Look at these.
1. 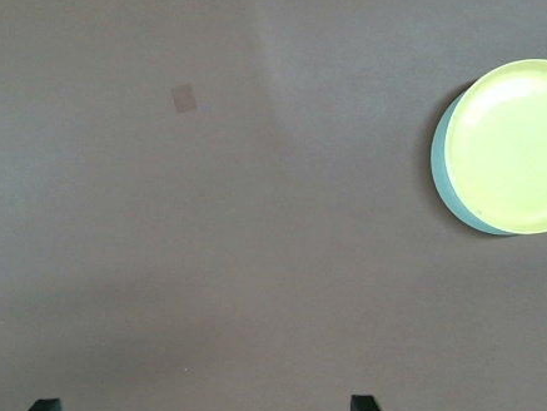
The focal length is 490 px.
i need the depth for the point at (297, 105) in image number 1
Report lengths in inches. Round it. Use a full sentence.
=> The point at (297, 105) in image number 1 lies at roughly 22 in from the camera.
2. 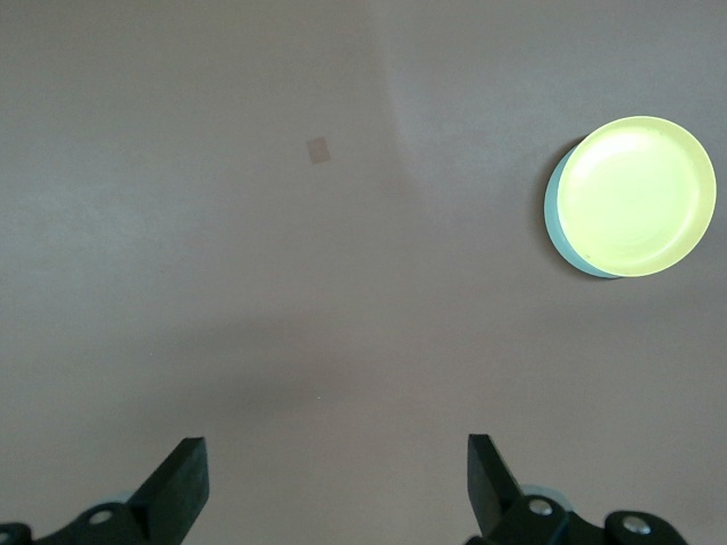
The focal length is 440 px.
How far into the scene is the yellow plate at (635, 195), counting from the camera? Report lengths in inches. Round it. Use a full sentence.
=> The yellow plate at (635, 195) has a depth from the camera of 21 in.
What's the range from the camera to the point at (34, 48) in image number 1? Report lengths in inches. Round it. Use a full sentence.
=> The z-distance from the camera to the point at (34, 48) in image number 1 is 21 in.
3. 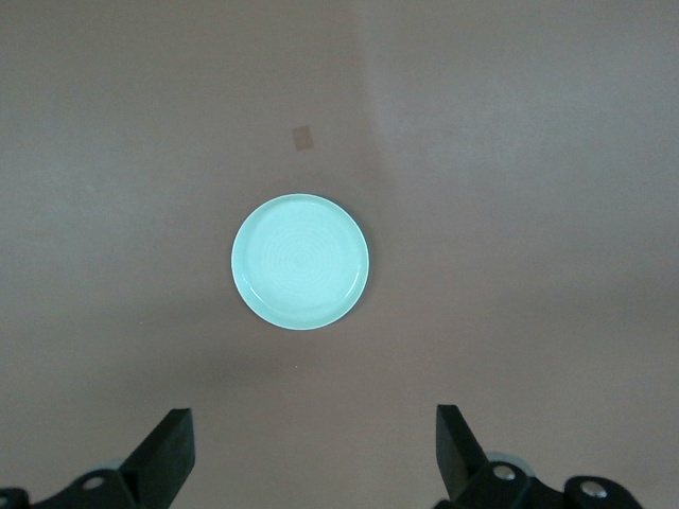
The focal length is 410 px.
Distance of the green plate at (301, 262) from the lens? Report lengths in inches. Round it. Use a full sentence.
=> The green plate at (301, 262) appears at a camera distance of 22 in.
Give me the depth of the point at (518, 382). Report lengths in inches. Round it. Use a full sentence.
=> Measured from the camera, the point at (518, 382) is 23 in away.
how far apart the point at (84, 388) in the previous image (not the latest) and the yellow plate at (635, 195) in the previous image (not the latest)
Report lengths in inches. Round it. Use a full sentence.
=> The actual distance between the point at (84, 388) in the previous image (not the latest) and the yellow plate at (635, 195) in the previous image (not the latest) is close to 29 in.
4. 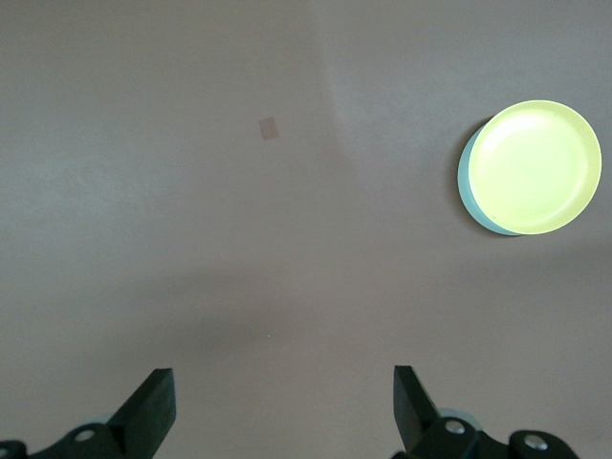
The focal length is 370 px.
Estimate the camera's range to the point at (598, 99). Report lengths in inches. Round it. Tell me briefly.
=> The point at (598, 99) is at a depth of 21 in.
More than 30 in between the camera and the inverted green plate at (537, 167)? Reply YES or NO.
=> NO
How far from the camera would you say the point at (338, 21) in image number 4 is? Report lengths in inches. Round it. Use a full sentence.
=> In camera coordinates, the point at (338, 21) in image number 4 has a depth of 21 in.
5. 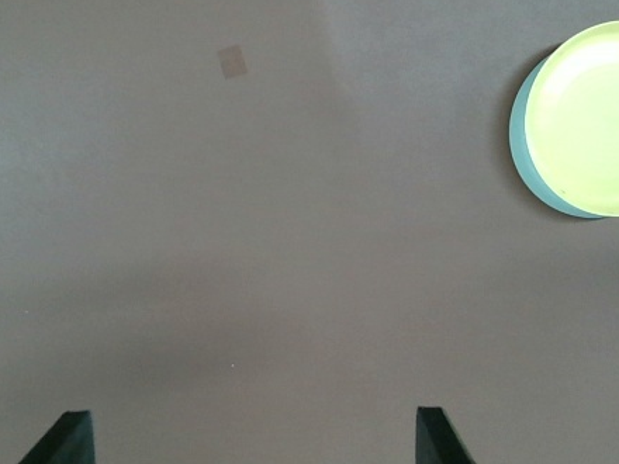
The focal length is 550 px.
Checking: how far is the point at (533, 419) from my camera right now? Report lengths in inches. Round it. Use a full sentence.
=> The distance between the camera and the point at (533, 419) comes out to 24 in.
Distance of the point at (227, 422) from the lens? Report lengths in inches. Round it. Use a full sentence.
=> From where the picture was taken, the point at (227, 422) is about 24 in away.
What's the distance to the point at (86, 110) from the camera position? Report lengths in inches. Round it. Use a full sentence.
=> Looking through the camera, the point at (86, 110) is about 21 in away.
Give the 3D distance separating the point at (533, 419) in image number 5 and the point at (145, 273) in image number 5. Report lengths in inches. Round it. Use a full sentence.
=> The distance separating the point at (533, 419) in image number 5 and the point at (145, 273) in image number 5 is roughly 18 in.
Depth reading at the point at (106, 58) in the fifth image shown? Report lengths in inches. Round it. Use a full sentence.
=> The point at (106, 58) in the fifth image shown sits 21 in from the camera.
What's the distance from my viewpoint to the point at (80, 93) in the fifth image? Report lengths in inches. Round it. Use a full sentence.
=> The range from the camera to the point at (80, 93) in the fifth image is 21 in.
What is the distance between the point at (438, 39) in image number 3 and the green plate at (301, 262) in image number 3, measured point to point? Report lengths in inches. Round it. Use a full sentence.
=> Measured point to point, the point at (438, 39) in image number 3 and the green plate at (301, 262) in image number 3 are 13 in apart.
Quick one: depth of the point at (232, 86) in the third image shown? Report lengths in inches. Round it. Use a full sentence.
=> Seen from the camera, the point at (232, 86) in the third image shown lies at a depth of 21 in.
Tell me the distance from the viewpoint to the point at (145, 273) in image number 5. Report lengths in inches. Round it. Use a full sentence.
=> From where the picture was taken, the point at (145, 273) in image number 5 is about 22 in away.
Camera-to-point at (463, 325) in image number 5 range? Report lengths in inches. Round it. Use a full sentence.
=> Looking through the camera, the point at (463, 325) in image number 5 is about 23 in away.
